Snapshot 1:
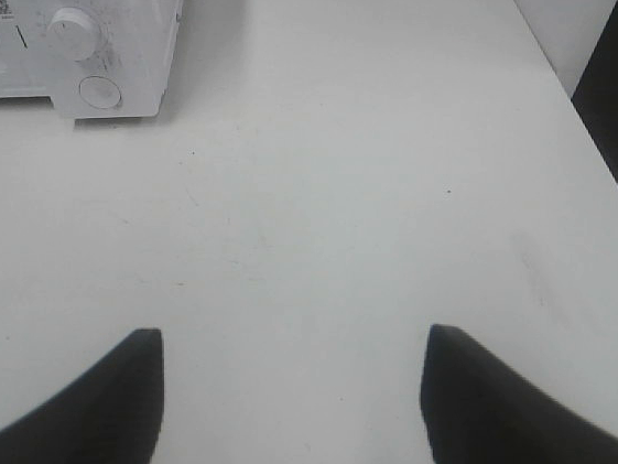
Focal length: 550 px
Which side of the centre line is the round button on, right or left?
left
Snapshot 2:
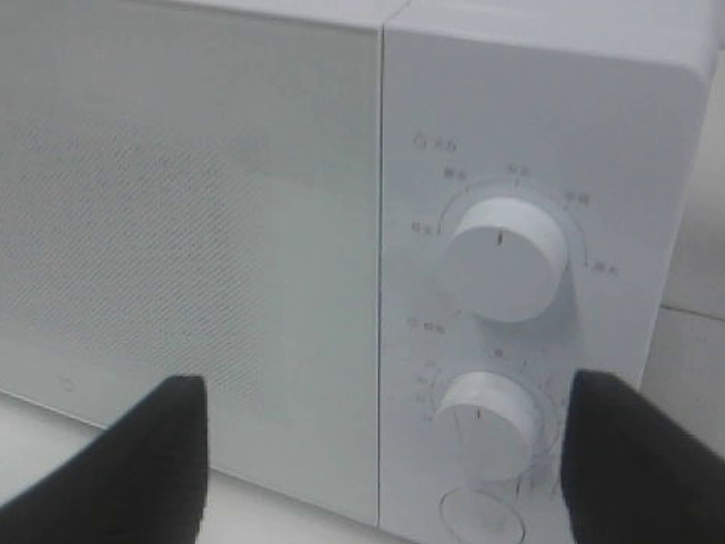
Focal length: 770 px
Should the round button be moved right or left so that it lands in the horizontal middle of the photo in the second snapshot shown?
left
